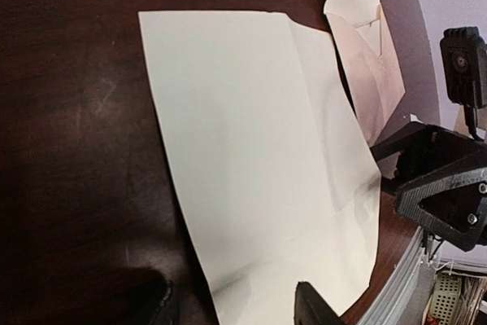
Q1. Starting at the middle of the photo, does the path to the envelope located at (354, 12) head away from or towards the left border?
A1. away from

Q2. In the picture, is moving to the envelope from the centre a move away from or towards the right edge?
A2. towards

